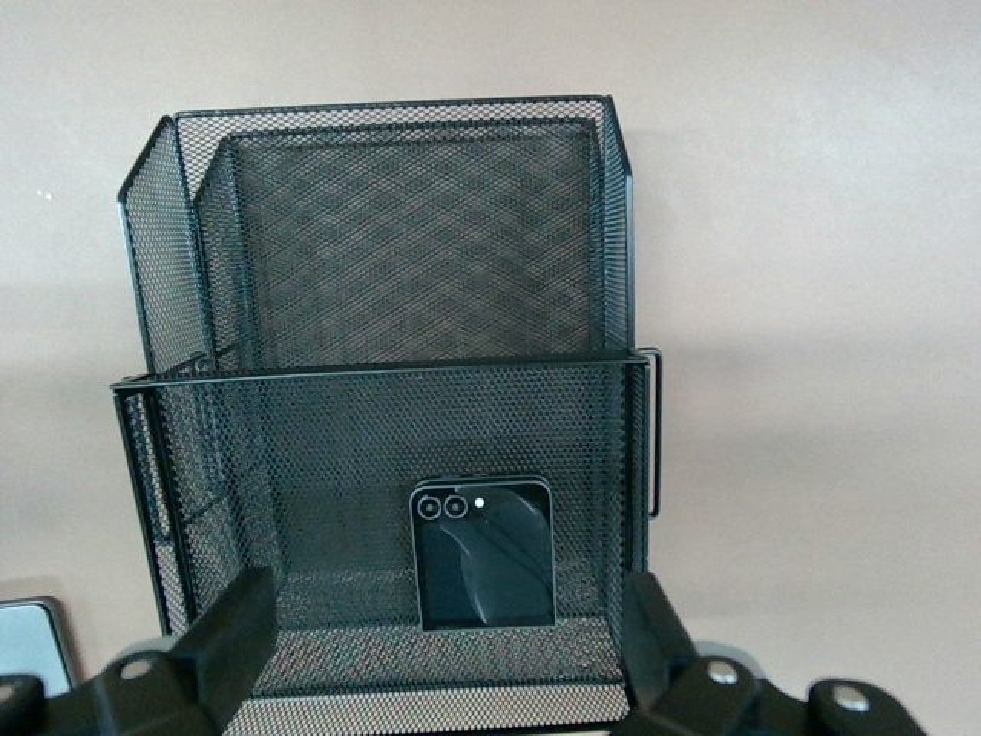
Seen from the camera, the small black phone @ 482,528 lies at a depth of 30.0 centimeters.
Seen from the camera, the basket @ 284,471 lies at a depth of 43.5 centimeters.
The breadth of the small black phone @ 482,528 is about 7.0 centimeters.
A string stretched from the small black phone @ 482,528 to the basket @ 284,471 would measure 20.0 centimeters.
